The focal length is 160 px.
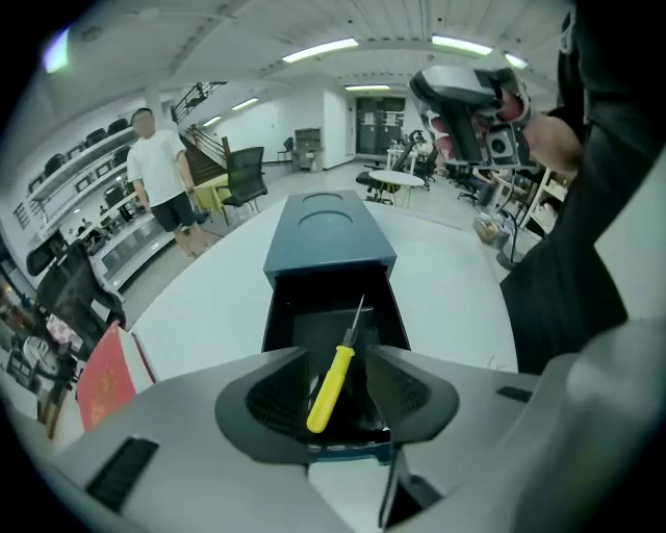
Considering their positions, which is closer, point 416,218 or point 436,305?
point 436,305

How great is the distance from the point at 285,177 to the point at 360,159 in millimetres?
3290

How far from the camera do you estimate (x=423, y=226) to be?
0.35m

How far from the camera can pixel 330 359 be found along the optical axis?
0.567ft

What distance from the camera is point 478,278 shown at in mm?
233

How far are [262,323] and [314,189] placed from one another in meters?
3.28

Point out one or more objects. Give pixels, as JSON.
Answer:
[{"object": "yellow handle", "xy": [331, 384]}, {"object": "person", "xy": [162, 177]}]

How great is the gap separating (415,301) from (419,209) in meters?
2.78

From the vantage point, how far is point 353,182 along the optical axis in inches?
128.88

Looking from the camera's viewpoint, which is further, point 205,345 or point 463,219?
point 463,219

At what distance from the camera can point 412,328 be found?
0.598 feet

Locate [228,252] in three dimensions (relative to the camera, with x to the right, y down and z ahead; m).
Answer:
(-0.226, -0.035, 0.295)

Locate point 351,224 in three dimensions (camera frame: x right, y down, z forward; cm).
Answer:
(2.3, -6.5, 22.3)

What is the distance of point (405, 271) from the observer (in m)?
0.25

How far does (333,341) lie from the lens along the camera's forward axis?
18.8 centimetres

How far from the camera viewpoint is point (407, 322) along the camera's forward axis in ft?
0.62

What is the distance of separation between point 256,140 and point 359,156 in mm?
3811
